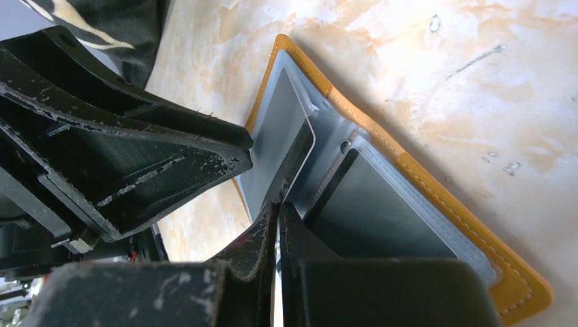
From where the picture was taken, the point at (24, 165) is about 133 millimetres away.
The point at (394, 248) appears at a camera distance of 105 millimetres.
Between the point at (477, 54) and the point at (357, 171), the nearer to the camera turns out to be the point at (477, 54).
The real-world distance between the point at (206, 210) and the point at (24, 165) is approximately 134 millimetres.
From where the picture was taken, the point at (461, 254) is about 87 millimetres away.
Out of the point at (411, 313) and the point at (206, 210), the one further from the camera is the point at (206, 210).
